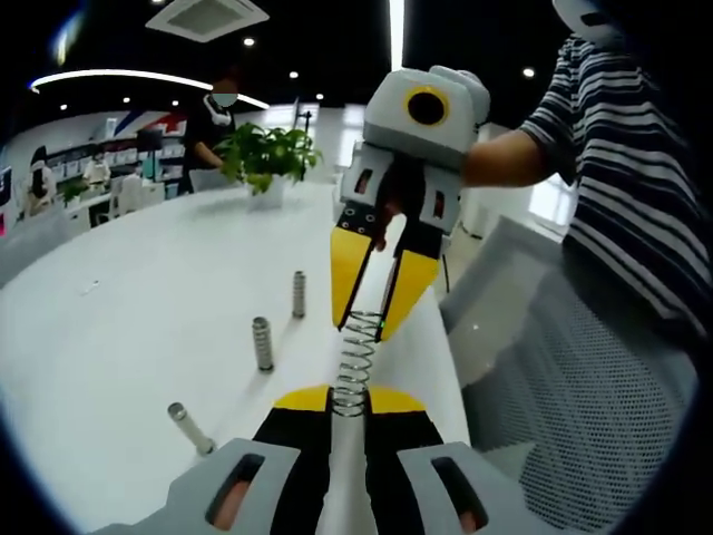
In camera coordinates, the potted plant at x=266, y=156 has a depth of 708 millimeters.
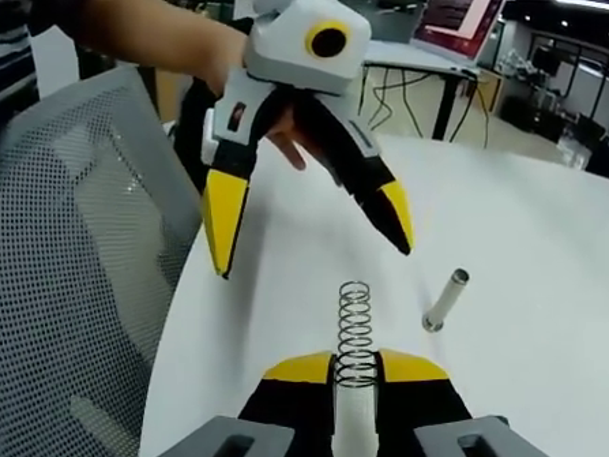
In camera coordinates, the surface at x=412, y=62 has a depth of 424 millimeters.
